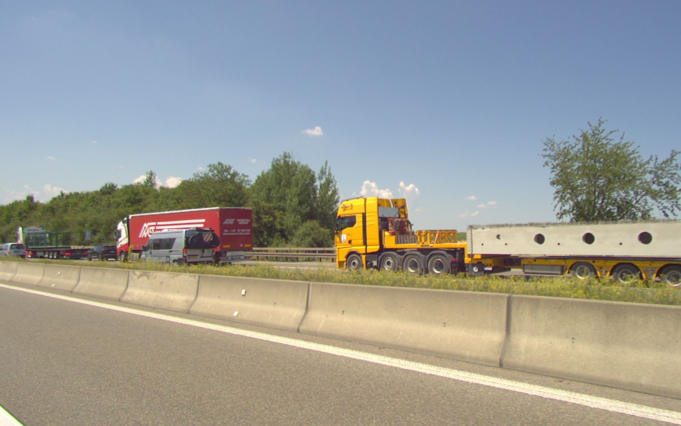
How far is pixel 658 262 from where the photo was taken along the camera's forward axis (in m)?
14.4

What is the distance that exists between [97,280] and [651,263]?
1700cm

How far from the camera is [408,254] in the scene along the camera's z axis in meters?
21.2

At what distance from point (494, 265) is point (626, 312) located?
1419cm

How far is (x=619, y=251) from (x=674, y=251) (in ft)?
5.06

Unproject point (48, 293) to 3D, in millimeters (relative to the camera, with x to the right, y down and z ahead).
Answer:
(-9442, 2549, 15641)

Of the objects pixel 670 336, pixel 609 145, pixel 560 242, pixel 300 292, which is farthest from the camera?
pixel 609 145

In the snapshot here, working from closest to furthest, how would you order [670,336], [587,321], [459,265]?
1. [670,336]
2. [587,321]
3. [459,265]

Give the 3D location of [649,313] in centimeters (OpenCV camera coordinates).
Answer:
(306, 97, 448)

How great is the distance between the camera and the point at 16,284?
19.0 m

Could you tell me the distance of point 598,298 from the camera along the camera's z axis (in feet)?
15.9

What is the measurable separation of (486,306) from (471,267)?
1389cm

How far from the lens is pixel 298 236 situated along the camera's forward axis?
58989mm

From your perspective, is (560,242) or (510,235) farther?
(510,235)

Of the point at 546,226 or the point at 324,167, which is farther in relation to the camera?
the point at 324,167

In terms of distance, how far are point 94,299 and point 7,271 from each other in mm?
10485

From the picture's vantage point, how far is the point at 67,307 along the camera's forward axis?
461 inches

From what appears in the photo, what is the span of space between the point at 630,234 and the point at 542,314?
12030mm

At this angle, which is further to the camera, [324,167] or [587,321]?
[324,167]

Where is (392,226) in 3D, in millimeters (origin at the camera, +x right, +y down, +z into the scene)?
(2499, 622, 22539)

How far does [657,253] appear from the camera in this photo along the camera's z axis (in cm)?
1431

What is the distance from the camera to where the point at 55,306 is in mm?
12120

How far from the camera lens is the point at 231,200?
230 ft
